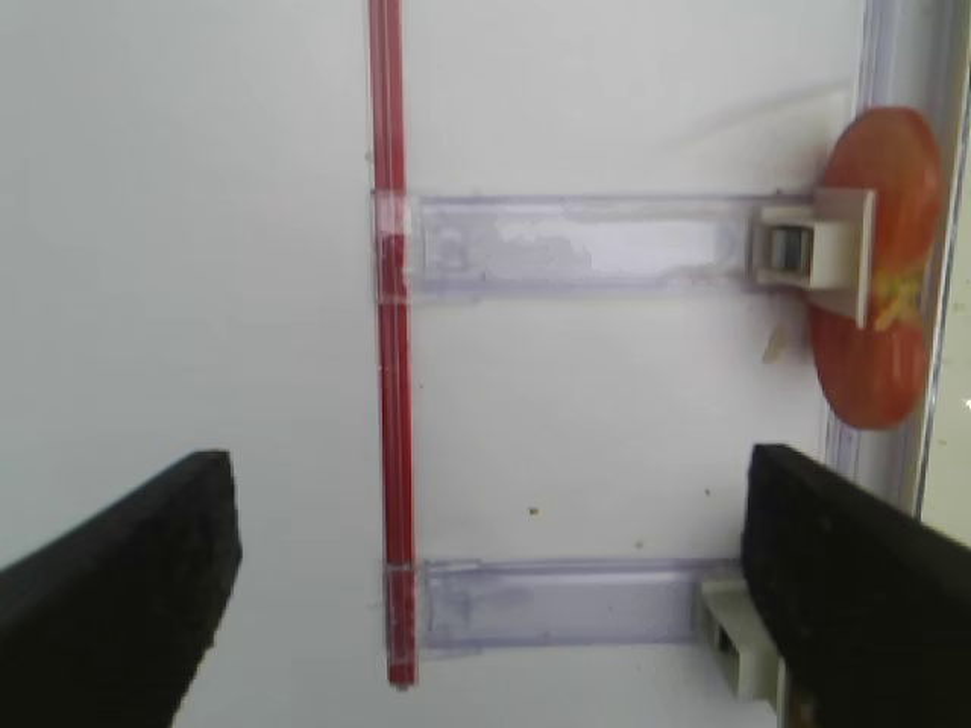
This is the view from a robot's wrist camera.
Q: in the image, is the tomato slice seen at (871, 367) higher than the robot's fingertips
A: Yes.
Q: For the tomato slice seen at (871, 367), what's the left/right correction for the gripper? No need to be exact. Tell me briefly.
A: Maybe 112 millimeters to the right.
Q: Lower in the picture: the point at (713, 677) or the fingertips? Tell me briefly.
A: The point at (713, 677) is lower in the picture.
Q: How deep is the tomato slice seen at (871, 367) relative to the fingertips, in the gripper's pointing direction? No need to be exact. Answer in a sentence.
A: It's 95 millimeters.
